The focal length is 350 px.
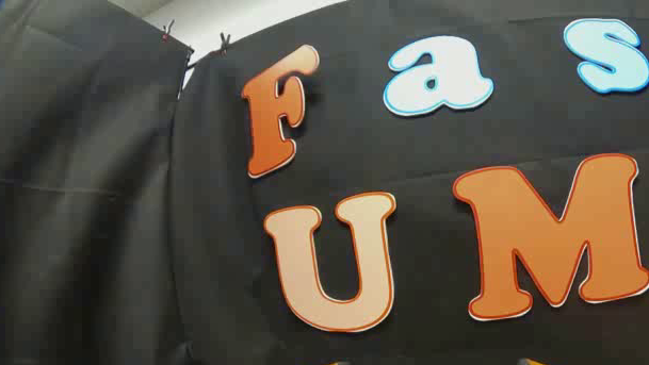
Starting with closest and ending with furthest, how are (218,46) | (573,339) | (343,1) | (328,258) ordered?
1. (573,339)
2. (328,258)
3. (343,1)
4. (218,46)

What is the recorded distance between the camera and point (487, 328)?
20.74 inches

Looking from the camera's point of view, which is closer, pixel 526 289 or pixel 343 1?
pixel 526 289

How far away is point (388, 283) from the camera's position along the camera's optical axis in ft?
2.070

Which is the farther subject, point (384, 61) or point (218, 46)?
point (218, 46)

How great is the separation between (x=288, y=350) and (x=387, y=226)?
0.430m

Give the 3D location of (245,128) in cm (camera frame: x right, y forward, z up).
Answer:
(-22.7, 93.2, 17.2)

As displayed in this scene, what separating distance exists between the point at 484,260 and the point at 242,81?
83.3 centimetres

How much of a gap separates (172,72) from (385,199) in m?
0.894

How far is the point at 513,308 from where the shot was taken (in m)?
0.502

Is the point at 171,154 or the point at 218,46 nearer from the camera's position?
the point at 171,154

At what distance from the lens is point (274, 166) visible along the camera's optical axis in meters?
0.827

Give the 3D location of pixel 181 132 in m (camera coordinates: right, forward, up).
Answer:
(-0.430, 0.940, 0.171)

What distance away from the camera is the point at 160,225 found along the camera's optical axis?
2.661 feet

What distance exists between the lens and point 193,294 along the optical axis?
783 mm

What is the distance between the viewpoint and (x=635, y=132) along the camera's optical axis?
450 millimetres

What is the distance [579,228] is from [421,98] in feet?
1.427

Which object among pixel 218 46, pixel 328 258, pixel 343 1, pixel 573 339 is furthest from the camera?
pixel 218 46

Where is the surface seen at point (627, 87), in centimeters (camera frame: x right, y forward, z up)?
(58.7, 46.9, 25.4)

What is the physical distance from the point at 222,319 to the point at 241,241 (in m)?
0.230

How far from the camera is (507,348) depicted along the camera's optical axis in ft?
1.646

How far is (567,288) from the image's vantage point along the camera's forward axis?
1.511ft

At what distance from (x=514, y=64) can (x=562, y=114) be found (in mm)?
163
